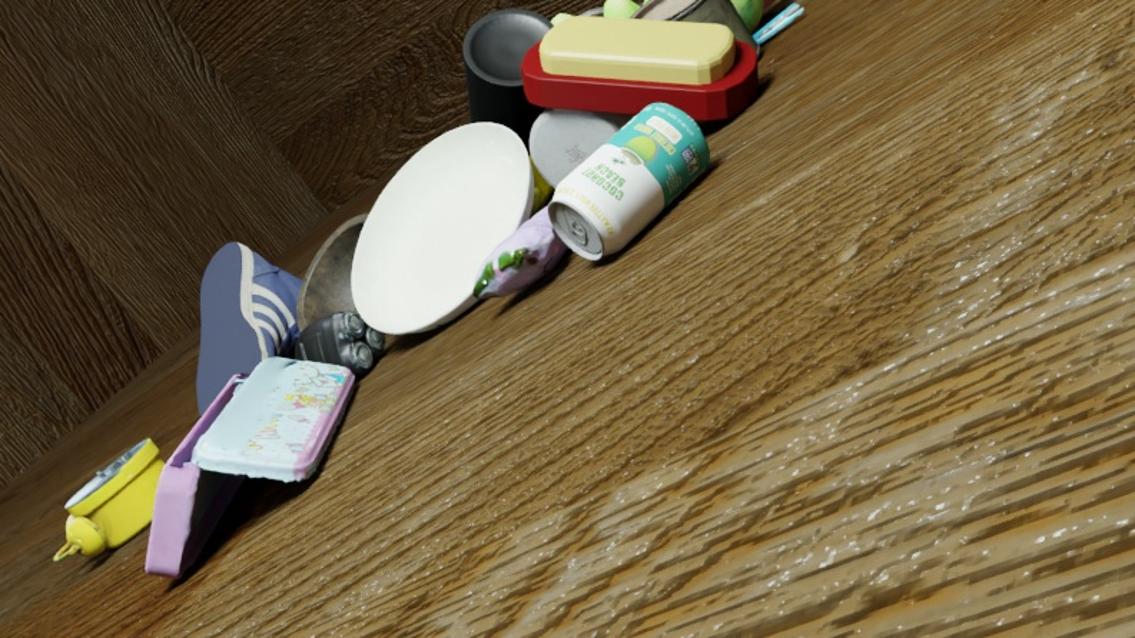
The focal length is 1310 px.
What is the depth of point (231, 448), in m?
0.842
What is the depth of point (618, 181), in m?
0.777
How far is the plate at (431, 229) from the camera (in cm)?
101.3
